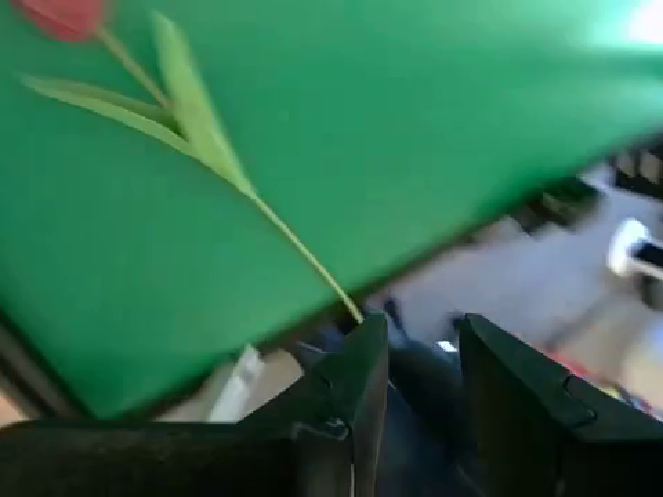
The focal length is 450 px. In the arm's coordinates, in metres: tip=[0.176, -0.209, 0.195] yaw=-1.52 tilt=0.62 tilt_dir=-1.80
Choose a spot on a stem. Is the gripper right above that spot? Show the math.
Stem: at (263, 206)
Where the gripper would land: (194, 148)
Error right in the picture ≈ 0.036 m
Error up in the picture ≈ -0.045 m
Picture right, in the arm's axes = (cos(yaw), sin(yaw)) = (cos(-1.52), sin(-1.52)) = (0.051, -0.999)
Picture up, in the arm's axes = (-sin(yaw), cos(yaw)) = (0.999, 0.051)
Move = error right · picture right + error up · picture up = 0.036 · (0.051, -0.999) + (-0.045) · (0.999, 0.051) = (-0.043, -0.038) m
Target = tip + move = (0.176, -0.209) + (-0.043, -0.038) = (0.133, -0.247) m
Distance to move = √((-0.043)² + (-0.038)²) = 0.057 m
Lined up (within 0.02 m)? 0.057 ≥ 0.02, so no
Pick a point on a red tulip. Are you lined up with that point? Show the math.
Red tulip: at (60, 20)
Where the gripper would land: (194, 148)
Error right in the picture ≈ -0.047 m
Error up in the picture ≈ 0.065 m
Picture right, in the arm's axes = (cos(yaw), sin(yaw)) = (cos(-1.52), sin(-1.52)) = (0.051, -0.999)
Picture up, in the arm's axes = (-sin(yaw), cos(yaw)) = (0.999, 0.051)
Move = error right · picture right + error up · picture up = -0.047 · (0.051, -0.999) + 0.065 · (0.999, 0.051) = (0.063, 0.050) m
Target = tip + move = (0.176, -0.209) + (0.063, 0.050) = (0.239, -0.159) m
Distance to move = √(0.063² + 0.050²) = 0.080 m
Lined up (within 0.02 m)? 0.080 ≥ 0.02, so no
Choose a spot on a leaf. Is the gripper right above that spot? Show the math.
Leaf: at (192, 105)
Where the gripper would land: (194, 148)
Error right in the picture ≈ 0.003 m
Error up in the picture ≈ 0.023 m
Picture right, in the arm's axes = (cos(yaw), sin(yaw)) = (cos(-1.52), sin(-1.52)) = (0.051, -0.999)
Picture up, in the arm's axes = (-sin(yaw), cos(yaw)) = (0.999, 0.051)
Move = error right · picture right + error up · picture up = 0.003 · (0.051, -0.999) + 0.023 · (0.999, 0.051) = (0.023, -0.002) m
Target = tip + move = (0.176, -0.209) + (0.023, -0.002) = (0.199, -0.211) m
Distance to move = √(0.023² + (-0.002)²) = 0.023 m
Lined up (within 0.02 m)? 0.023 ≥ 0.02, so no
